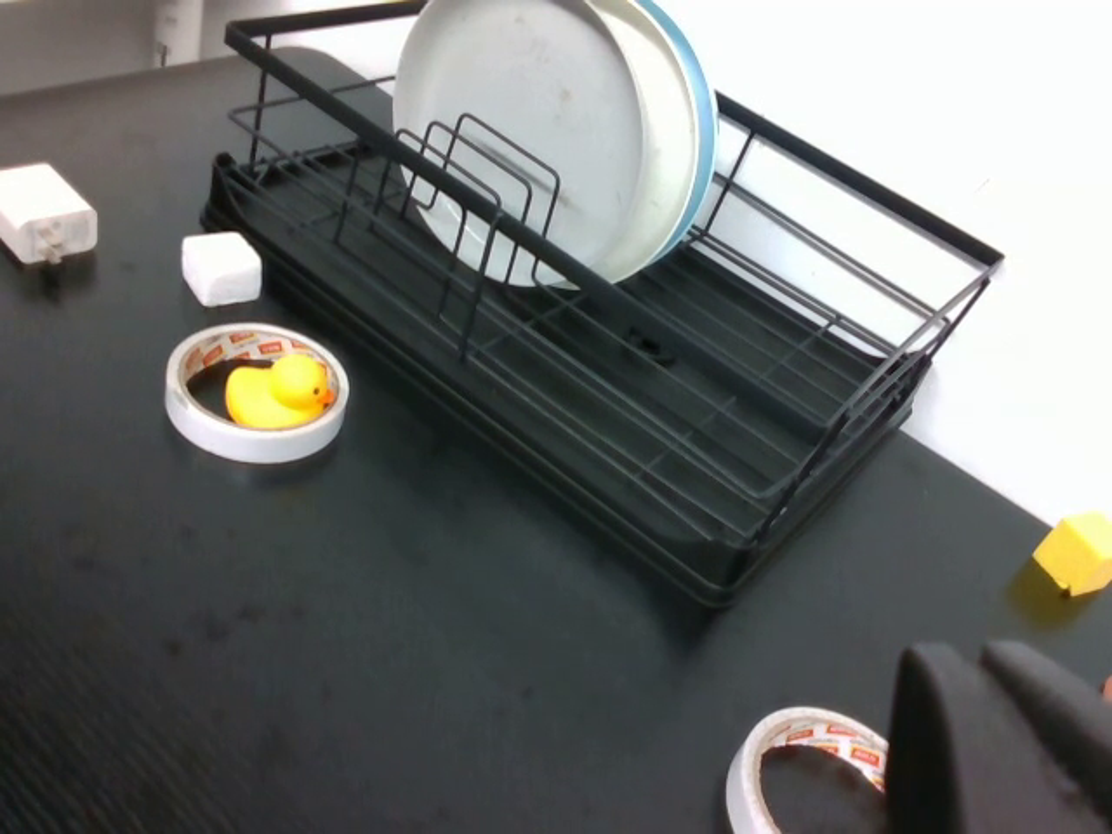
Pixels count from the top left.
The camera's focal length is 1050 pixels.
To centre the small yellow block at (1074, 555) in view, should the wrist camera pan right or left?
Options: right | left
right

After flipping this image so top swaps with bottom, is the tape roll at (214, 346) on the right or left?
Options: right | left
left

Which side of the image centre has room free of the small yellow block at (1074, 555), left or right?
Options: right | left
left

